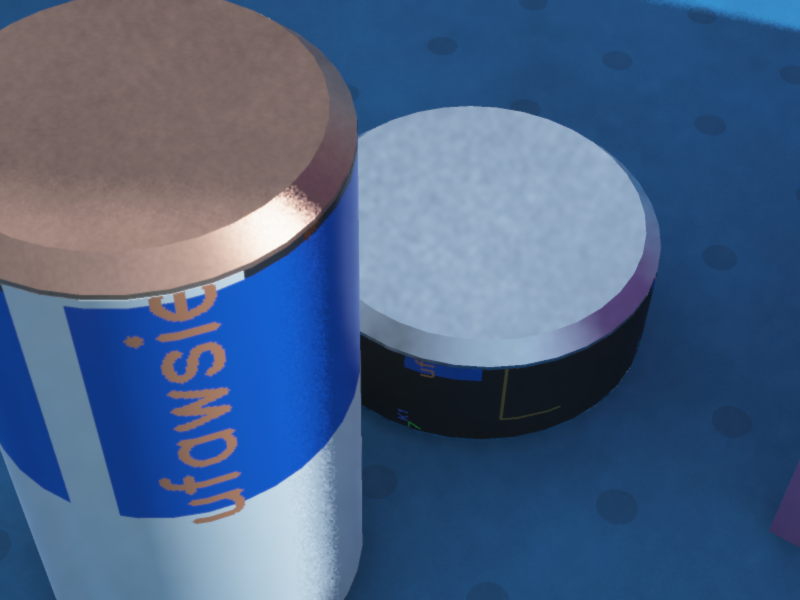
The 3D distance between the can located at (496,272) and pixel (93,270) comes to 13.3 cm.
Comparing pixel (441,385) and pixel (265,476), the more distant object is pixel (441,385).
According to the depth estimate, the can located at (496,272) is 28.4 cm from the camera.
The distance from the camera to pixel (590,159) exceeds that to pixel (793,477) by 4.5 cm.
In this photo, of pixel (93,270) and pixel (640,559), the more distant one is pixel (640,559).
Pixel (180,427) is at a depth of 19.0 cm.
